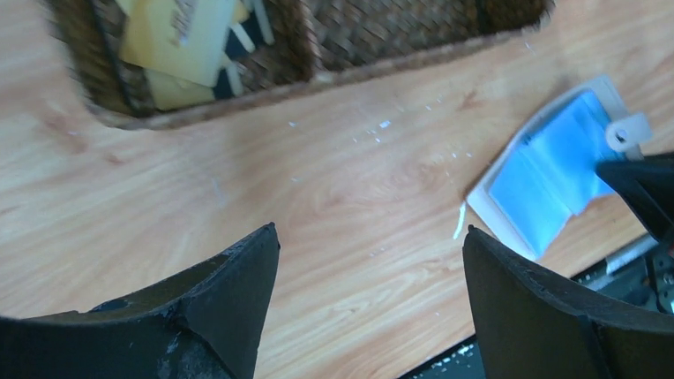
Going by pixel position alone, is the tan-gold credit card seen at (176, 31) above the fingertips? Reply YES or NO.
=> YES.
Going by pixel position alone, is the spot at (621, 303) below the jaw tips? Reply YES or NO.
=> YES.
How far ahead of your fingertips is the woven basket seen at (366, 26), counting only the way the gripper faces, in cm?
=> Around 18.5 cm to go.
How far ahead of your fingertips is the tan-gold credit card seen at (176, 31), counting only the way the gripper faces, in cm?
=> Around 14.3 cm to go.
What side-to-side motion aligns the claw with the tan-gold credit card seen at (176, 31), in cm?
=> About 12.2 cm to the left, I think.
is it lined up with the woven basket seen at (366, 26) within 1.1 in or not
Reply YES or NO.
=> YES
